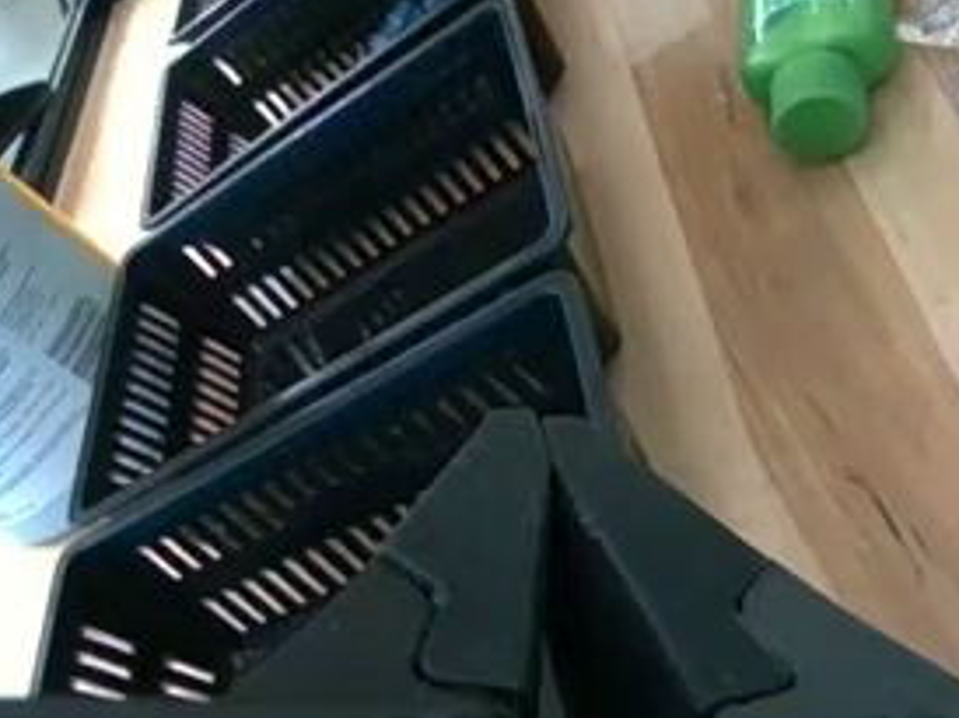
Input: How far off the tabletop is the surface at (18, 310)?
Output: Its height is 6.5 centimeters.
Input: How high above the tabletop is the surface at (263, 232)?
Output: Its height is 2.8 centimeters.
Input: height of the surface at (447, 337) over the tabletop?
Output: It's 5.2 centimeters up.
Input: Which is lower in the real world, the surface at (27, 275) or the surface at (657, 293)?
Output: The surface at (657, 293) is lower.
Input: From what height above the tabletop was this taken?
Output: The camera is at 19.7 centimeters.
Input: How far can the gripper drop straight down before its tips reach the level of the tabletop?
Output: I'd estimate 11.8 centimeters.
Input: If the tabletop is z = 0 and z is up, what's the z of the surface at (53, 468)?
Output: It's 2.0 centimeters up.
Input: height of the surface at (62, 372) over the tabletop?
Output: Its height is 4.1 centimeters.
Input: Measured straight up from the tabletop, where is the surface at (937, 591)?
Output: Its height is 0.0 centimeters.
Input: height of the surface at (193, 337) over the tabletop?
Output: Its height is 2.2 centimeters.
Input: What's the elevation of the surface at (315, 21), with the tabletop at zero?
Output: It's 2.8 centimeters up.
